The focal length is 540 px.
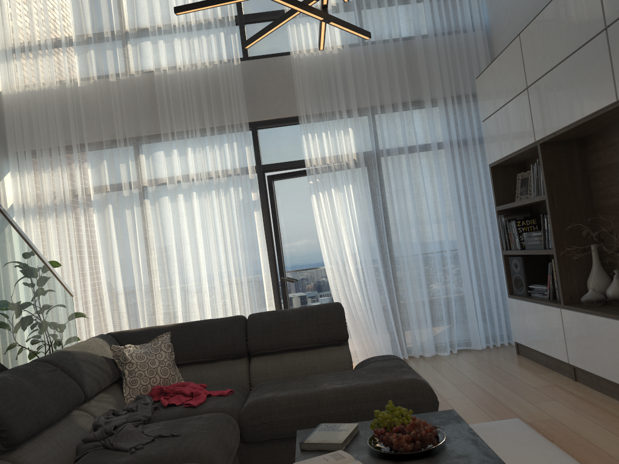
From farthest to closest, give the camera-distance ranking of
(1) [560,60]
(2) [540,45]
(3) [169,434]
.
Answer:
(2) [540,45] → (1) [560,60] → (3) [169,434]

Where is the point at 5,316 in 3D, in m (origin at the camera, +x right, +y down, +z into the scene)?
(-1.58, 0.44, 2.79)

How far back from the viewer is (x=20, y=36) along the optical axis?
5177 mm

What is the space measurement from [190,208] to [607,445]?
12.4ft

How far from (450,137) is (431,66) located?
2.30ft

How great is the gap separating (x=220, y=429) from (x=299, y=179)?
350 cm

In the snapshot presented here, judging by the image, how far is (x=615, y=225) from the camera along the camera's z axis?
139 inches

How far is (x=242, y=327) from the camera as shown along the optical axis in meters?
3.47

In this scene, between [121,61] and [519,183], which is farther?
[121,61]

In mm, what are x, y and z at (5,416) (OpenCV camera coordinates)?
(-1153, 701, 2034)

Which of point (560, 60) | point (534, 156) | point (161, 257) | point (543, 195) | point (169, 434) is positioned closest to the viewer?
point (169, 434)

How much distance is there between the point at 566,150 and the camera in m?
3.78

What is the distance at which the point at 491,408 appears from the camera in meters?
3.38

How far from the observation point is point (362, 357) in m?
4.68

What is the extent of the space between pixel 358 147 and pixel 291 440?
10.1ft

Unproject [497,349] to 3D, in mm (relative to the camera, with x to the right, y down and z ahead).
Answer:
(1764, 1101, 5021)

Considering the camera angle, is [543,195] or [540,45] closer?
[540,45]

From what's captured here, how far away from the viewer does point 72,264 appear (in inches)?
202

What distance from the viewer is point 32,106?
16.7 ft

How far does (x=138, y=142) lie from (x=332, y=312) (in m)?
2.87

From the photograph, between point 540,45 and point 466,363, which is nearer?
point 540,45

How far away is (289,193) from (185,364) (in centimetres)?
254

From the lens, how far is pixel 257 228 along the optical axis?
5066 millimetres
